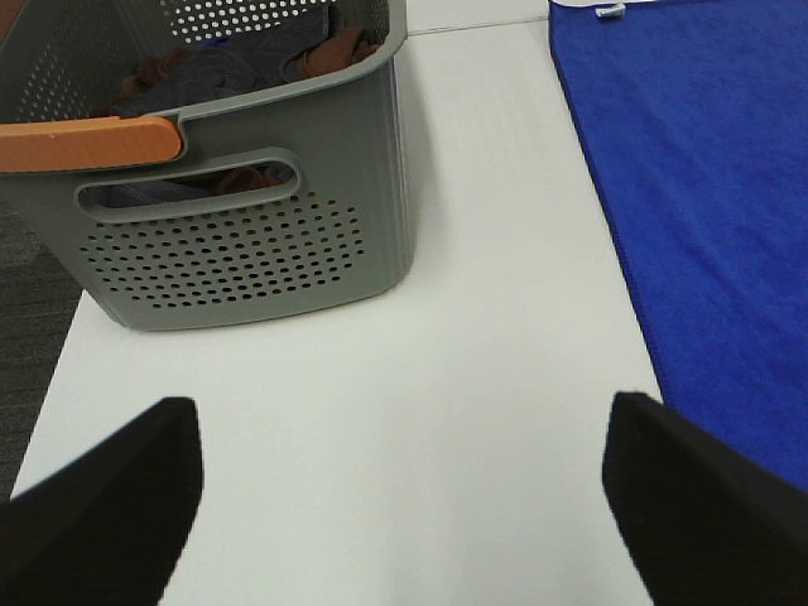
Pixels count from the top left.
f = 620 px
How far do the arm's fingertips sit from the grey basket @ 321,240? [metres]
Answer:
Roughly 0.28 metres.
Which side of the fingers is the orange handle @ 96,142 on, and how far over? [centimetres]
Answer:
Estimate: 14 centimetres to the left.
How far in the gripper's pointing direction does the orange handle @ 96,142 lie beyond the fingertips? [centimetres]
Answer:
Roughly 20 centimetres.
